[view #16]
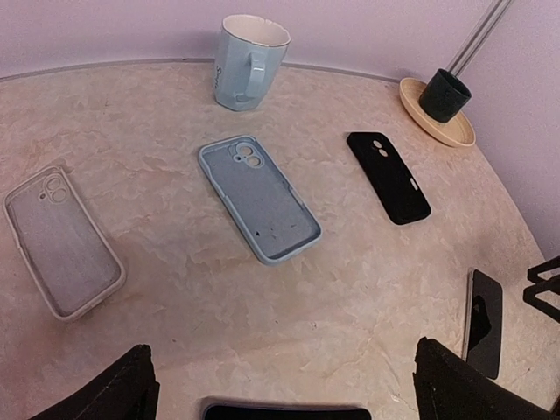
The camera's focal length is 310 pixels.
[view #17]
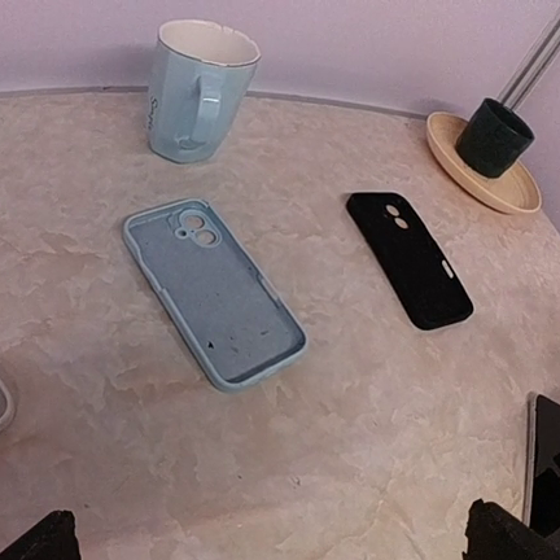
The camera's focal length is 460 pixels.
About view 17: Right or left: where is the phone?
right

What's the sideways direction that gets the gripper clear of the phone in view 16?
left

